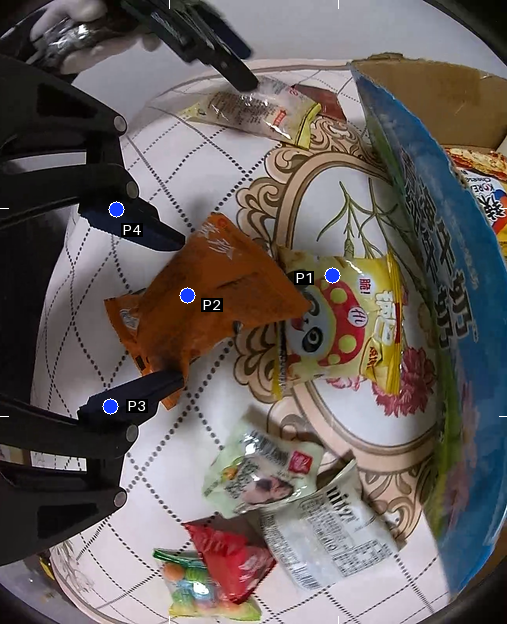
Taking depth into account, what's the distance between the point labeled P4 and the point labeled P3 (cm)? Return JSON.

{"answer_cm": 5.9}

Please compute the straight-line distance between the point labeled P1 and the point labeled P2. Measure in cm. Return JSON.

{"answer_cm": 8.8}

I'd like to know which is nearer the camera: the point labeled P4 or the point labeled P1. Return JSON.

{"answer": "point labeled P4"}

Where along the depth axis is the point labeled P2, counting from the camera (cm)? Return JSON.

{"answer_cm": 10.3}

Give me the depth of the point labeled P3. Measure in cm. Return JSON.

{"answer_cm": 6.1}

